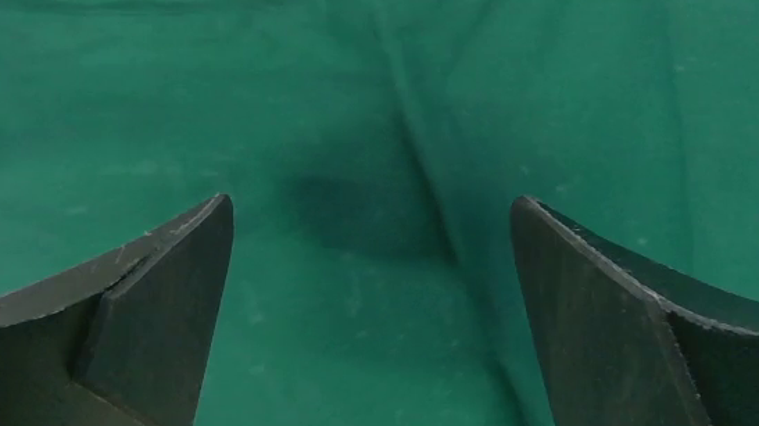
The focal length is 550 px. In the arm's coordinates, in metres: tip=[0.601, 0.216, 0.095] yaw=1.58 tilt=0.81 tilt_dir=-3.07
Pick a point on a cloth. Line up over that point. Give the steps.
Cloth: pixel (199, 53)
Going straight down, the gripper lands at: (383, 177)
Gap right in the image: about -0.075 m
Gap up in the image: about 0.049 m
Image right, in the arm's axes = (cos(yaw), sin(yaw)) = (cos(1.58), sin(1.58)) = (-0.009, 1.000)
Image up, in the arm's axes = (-sin(yaw), cos(yaw)) = (-1.000, -0.009)
Move = gap right * image right + gap up * image up = -0.075 * (-0.009, 1.000) + 0.049 * (-1.000, -0.009) = (-0.048, -0.075) m
New position = tip + move = (0.601, 0.216) + (-0.048, -0.075) = (0.553, 0.141) m
Distance to move = sqrt((-0.048)^2 + (-0.075)^2) = 0.089 m
Lined up to begin with (within 0.02 m)? 0.089 >= 0.02, so no
